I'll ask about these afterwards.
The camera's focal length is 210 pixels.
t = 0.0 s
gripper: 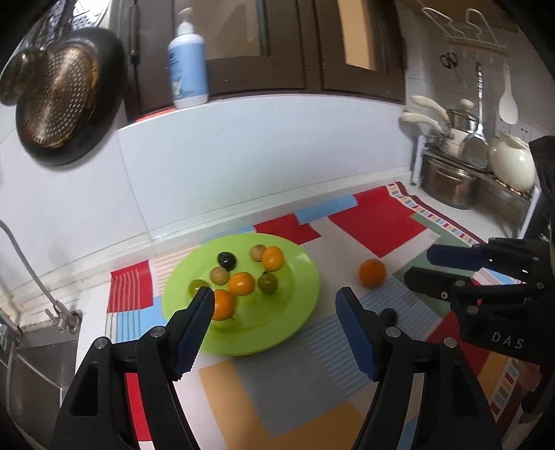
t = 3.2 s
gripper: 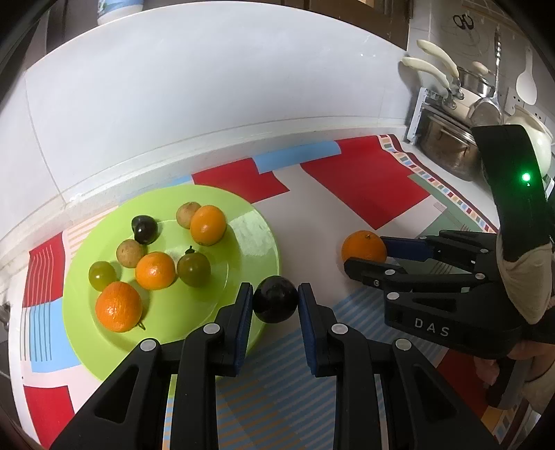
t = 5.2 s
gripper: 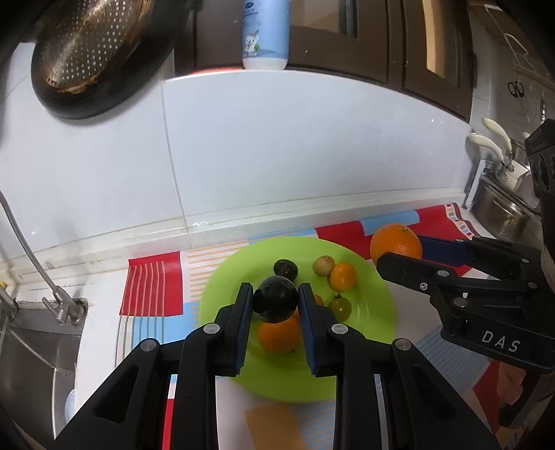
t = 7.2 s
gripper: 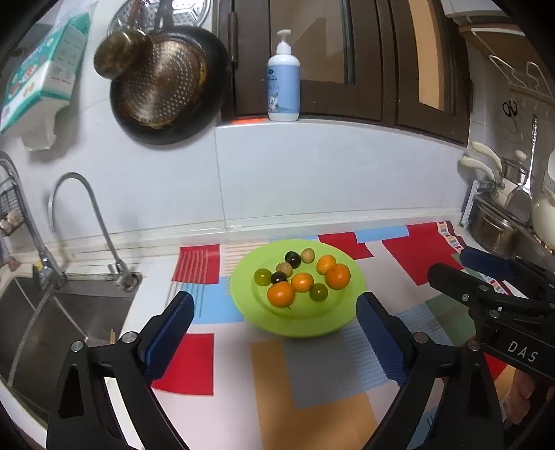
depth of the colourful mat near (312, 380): 8.2 inches.
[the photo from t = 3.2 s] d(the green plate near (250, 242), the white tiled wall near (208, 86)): 7.6 inches.
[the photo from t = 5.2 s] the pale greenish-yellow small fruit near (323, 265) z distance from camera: 10.0 inches.
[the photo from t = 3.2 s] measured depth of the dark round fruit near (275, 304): 4.3 inches.
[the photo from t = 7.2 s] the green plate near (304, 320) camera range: 10.9 inches.
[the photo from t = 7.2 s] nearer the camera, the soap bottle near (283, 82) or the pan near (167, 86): The pan.
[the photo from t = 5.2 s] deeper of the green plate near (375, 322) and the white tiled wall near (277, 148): The white tiled wall.
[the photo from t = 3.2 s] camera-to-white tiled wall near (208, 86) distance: 7.9 inches.
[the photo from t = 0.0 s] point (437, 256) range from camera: 5.6 inches.
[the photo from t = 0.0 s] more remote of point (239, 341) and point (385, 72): Point (385, 72).
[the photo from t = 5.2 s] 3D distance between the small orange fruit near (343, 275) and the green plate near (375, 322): 2.6 inches.
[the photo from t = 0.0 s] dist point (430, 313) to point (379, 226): 8.5 inches.
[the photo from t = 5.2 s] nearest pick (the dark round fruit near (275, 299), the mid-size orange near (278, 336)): The dark round fruit.
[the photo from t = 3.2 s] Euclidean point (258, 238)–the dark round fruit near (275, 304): 3.3 inches.
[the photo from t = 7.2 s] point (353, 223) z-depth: 17.6 inches.
